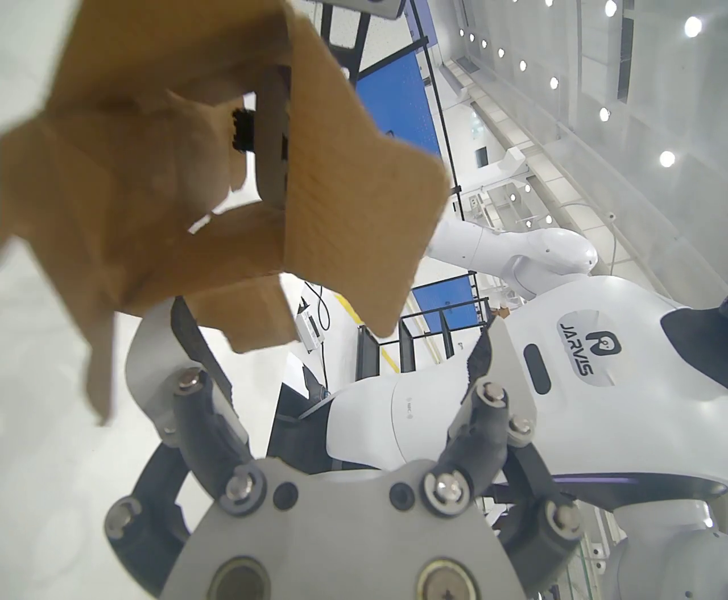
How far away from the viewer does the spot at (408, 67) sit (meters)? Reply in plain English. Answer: Approximately 2.25 metres.
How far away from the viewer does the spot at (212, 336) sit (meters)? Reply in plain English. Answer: Approximately 0.38 metres.
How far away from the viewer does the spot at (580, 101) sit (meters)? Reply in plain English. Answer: Approximately 3.53 metres.
